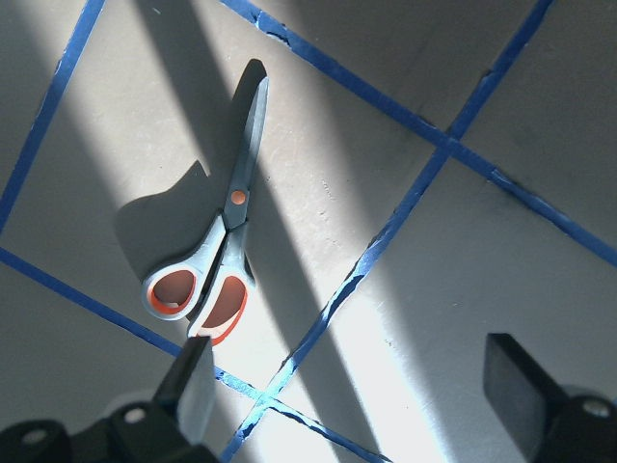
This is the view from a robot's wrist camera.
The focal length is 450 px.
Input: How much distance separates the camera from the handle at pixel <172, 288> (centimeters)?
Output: 32.8
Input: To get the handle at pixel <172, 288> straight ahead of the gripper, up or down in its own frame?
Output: down
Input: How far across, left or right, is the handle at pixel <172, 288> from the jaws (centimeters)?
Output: left by 12.0
